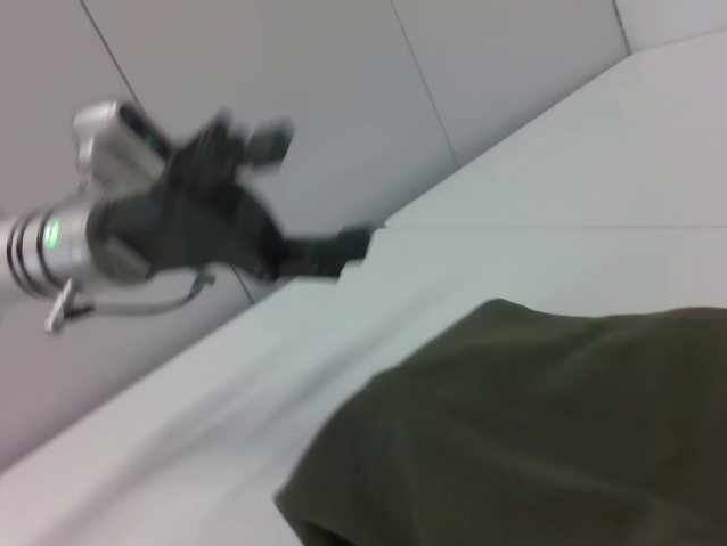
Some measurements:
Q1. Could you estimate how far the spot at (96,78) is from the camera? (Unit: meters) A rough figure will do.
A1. The depth is 0.81 m.

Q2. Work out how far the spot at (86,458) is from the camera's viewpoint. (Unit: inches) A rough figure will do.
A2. Approximately 27 in.

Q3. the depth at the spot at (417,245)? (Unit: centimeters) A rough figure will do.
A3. About 80 cm.

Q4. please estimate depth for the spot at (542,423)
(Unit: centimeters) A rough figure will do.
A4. Roughly 40 cm from the viewpoint.

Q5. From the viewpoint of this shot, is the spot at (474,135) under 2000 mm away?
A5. yes

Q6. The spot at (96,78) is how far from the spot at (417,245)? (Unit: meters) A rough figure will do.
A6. That's roughly 0.42 m.

